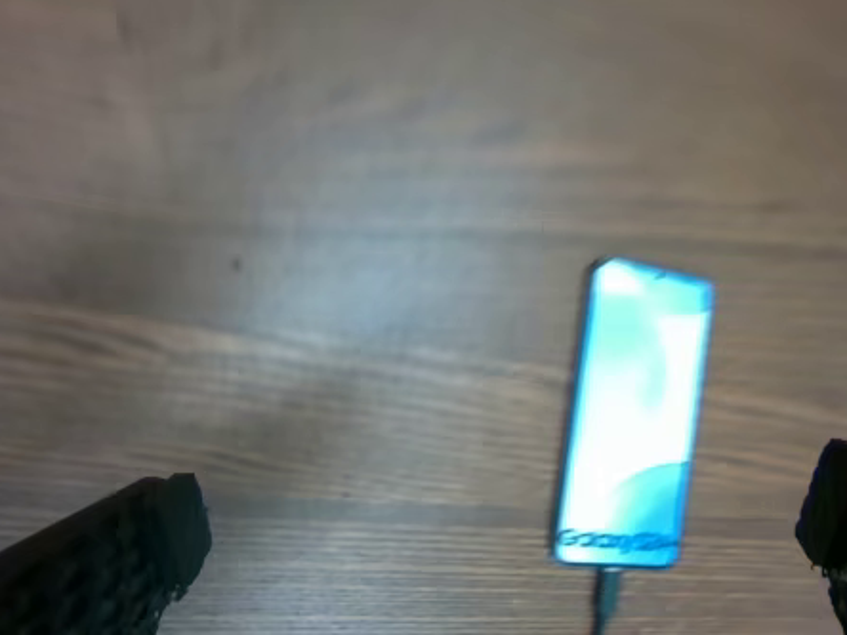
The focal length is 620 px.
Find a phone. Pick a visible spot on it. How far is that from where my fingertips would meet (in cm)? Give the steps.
Where the fingertips would meet: pixel (477, 512), depth ~ 9.5 cm
Phone: pixel (645, 323), depth ~ 33.2 cm
Forward = object depth - fingertip depth = 33.2 - 9.5 = 23.7 cm
Right of the fingertips ~ 8.8 cm
Down from the fingertips ~ -1.8 cm
Total distance = sqrt(forward**2 + right**2 + down**2) = sqrt(23.7**2 + 8.8**2 + (-1.8)**2) = 25.3 cm
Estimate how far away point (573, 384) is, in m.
0.323
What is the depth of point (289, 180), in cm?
27.6
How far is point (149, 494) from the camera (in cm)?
8.5
